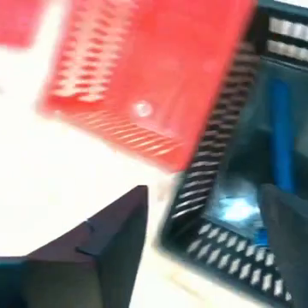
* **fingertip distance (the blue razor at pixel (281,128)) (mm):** 102
